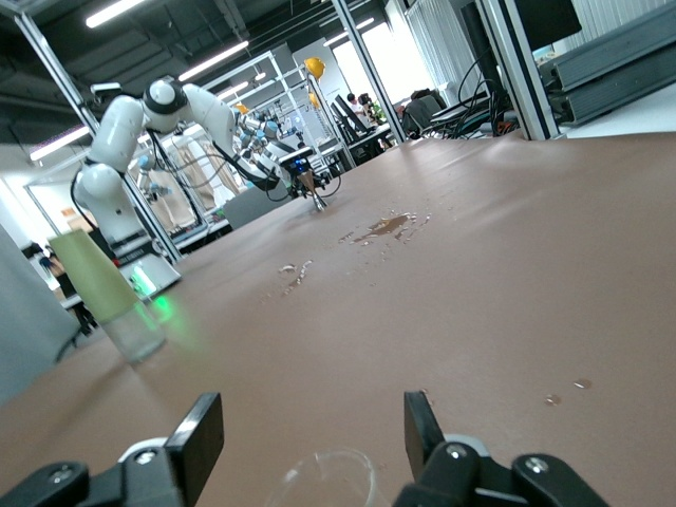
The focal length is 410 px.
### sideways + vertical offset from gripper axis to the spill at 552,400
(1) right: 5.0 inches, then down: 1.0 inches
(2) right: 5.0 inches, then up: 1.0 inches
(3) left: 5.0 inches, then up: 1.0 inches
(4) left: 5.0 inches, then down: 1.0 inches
(1)

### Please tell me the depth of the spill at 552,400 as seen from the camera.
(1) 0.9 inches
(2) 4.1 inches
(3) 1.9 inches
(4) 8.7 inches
(4)

